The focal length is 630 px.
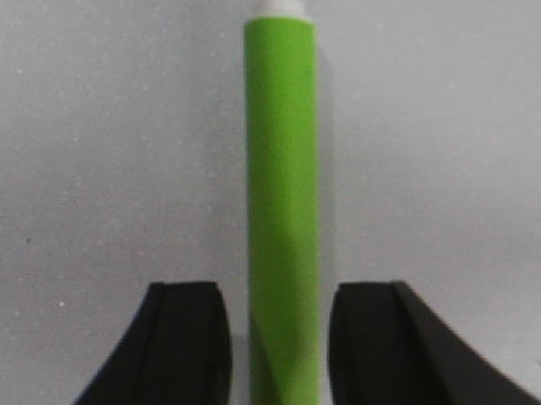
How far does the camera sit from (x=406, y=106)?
14.6 cm

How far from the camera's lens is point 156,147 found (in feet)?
0.489

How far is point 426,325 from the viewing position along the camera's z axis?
9.6cm

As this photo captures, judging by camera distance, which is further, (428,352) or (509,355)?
(509,355)

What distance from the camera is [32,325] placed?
0.152 m

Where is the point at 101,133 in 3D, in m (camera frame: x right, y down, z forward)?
(-0.040, -0.017, 0.149)

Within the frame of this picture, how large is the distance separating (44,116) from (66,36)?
0.020 metres

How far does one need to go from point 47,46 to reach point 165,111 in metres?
0.032

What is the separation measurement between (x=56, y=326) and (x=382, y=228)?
8.0 centimetres

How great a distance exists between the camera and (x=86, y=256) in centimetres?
15.1

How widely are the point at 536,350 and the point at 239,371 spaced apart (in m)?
0.068

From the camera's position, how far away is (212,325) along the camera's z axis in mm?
100

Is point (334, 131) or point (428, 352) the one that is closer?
point (428, 352)

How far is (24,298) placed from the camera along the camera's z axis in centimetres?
15.2

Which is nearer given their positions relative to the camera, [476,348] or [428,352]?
[428,352]

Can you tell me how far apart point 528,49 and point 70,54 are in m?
0.107

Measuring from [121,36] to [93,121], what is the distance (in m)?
0.022

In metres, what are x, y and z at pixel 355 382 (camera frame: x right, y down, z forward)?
(0.012, 0.025, 0.089)

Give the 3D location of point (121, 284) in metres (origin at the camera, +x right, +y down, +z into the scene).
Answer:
(-0.035, 0.019, 0.151)

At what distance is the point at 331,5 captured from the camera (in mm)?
146

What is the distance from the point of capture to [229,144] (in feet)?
0.487
